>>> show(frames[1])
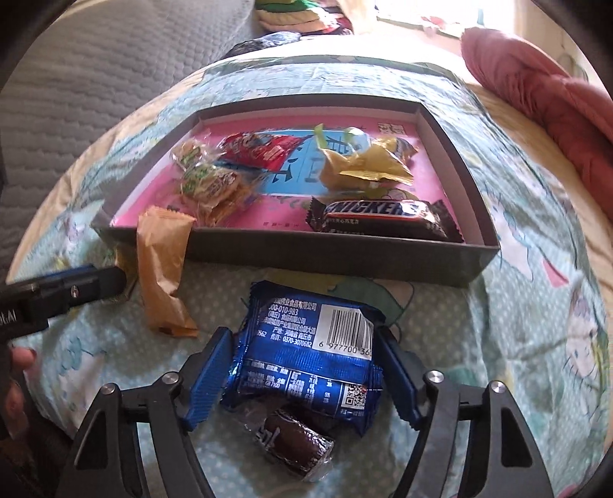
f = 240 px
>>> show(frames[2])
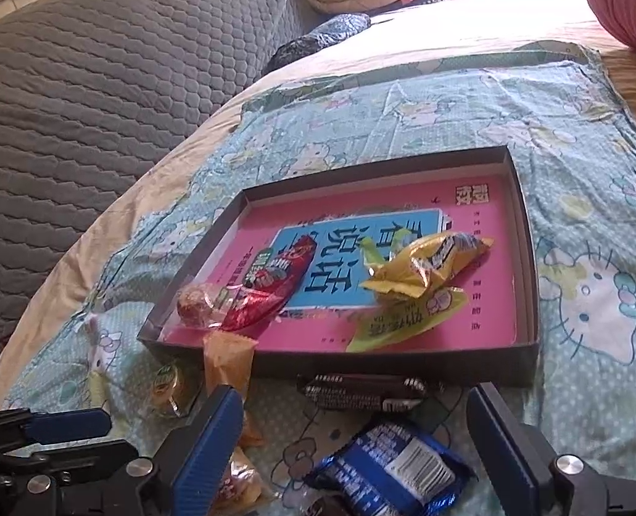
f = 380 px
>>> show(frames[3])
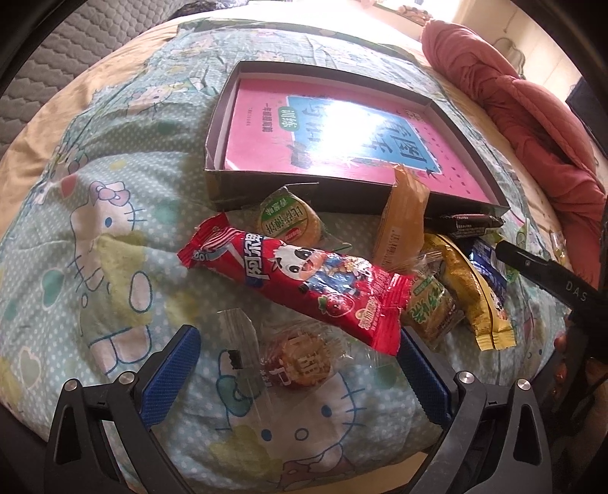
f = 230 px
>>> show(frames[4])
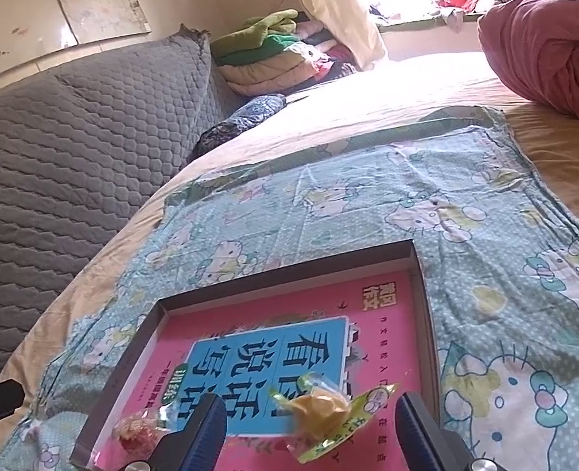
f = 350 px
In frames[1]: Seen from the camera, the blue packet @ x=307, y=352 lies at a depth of 9 centimeters.
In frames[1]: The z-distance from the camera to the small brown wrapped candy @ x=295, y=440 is 7 centimeters.
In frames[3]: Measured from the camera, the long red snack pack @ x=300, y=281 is 9 centimeters away.
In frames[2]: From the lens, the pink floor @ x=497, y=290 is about 23 centimeters away.
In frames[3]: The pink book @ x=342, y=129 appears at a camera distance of 21 centimeters.
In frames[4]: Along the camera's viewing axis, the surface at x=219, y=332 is 35 centimeters out.
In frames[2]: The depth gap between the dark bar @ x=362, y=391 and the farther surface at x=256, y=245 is 20 centimeters.
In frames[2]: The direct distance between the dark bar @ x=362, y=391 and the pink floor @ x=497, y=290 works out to 11 centimeters.
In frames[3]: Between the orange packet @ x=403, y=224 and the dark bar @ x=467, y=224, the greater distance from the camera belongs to the dark bar.
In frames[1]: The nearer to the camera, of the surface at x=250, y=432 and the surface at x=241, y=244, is the surface at x=250, y=432.
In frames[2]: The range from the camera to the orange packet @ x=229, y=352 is 22 centimeters.
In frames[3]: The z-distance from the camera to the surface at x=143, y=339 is 10 centimeters.
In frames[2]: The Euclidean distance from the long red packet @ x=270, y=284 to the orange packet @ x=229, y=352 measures 8 centimeters.
